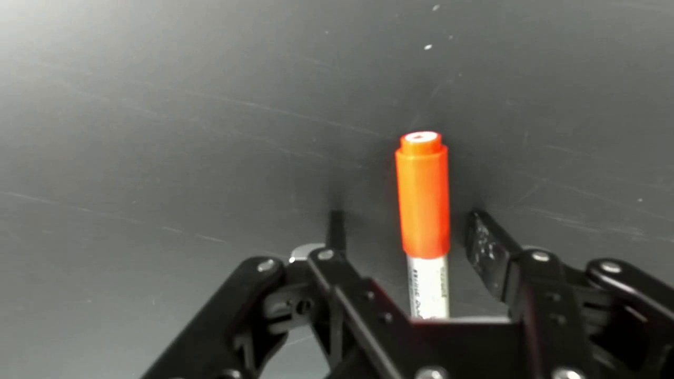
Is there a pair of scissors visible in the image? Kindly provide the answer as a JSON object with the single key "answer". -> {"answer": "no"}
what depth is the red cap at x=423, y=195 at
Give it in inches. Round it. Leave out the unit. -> 6
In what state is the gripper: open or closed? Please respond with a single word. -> Open
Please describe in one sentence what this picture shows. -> A marker with an orange cap and a white printed barrel lies between the black jaws of a gripper, against a dark, scratched surface.
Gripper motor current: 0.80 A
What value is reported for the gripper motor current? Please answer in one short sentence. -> The reported gripper motor current is 0.80 A.
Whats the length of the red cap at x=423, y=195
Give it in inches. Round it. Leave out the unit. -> 2
